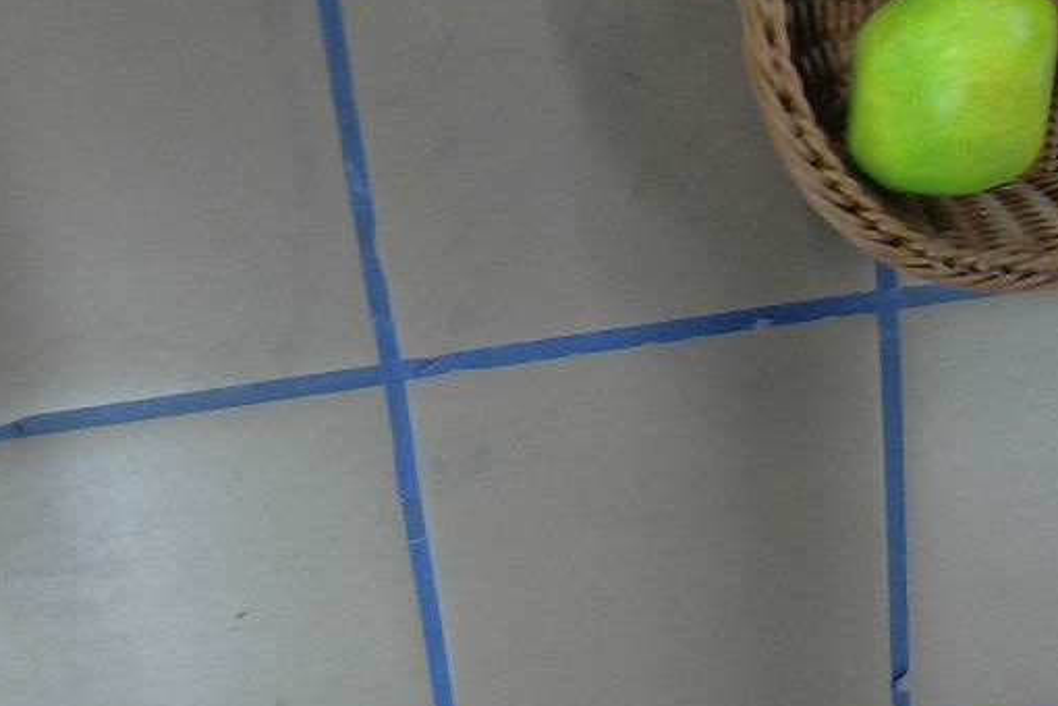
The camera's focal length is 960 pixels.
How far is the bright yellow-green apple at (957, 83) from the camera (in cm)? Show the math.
Real span: about 7.6 cm
Endpoints: (853, 76), (1051, 90)
Apparent span = sqrt((1051 - 853)^2 + (90 - 76)^2) = 198 px
Depth = focal length * real span / apparent span = 960 * 7.6 / 198 = 36.8 cm
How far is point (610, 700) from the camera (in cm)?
49.8
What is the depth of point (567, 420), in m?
0.462
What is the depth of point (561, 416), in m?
0.462
